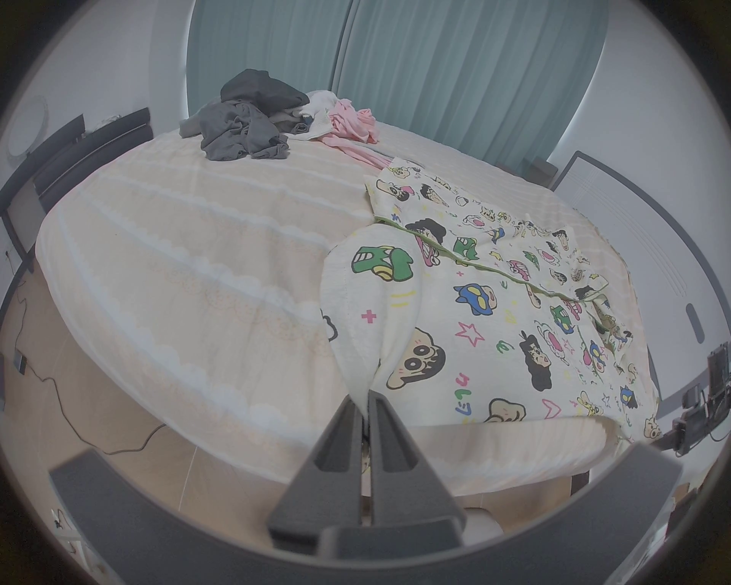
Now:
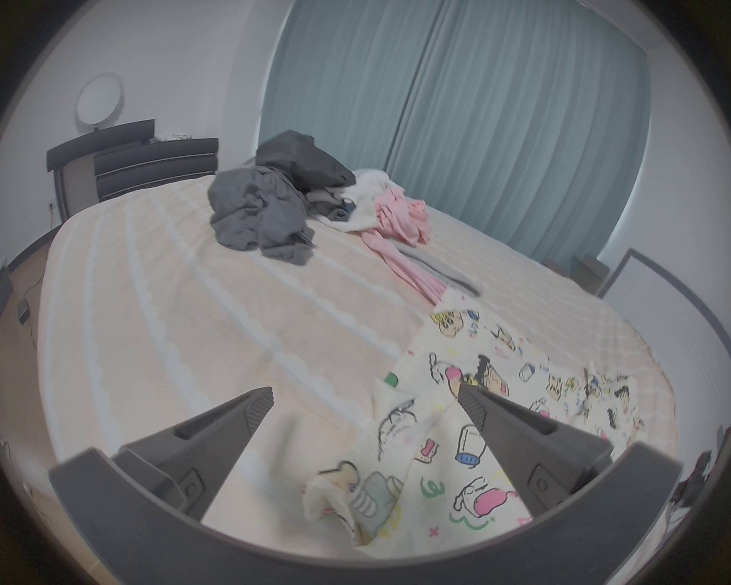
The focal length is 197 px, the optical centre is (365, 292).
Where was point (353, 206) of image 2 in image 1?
[311, 119]
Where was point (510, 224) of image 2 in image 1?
[459, 131]
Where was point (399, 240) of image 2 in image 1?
[354, 139]
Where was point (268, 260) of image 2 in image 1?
[258, 160]
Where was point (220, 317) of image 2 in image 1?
[242, 186]
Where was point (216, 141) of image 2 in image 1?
[147, 110]
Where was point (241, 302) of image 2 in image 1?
[252, 178]
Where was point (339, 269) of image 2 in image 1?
[313, 157]
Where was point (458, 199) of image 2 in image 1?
[405, 112]
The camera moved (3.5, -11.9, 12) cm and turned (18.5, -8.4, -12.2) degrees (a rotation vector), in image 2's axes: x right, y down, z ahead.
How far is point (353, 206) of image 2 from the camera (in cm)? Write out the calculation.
Match in image 1: (311, 119)
Lens distortion: too large to triangulate
Depth ≈ 39.9 cm
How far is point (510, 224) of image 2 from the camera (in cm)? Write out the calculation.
Match in image 1: (459, 131)
Lens distortion: too large to triangulate
Depth ≈ 113.3 cm
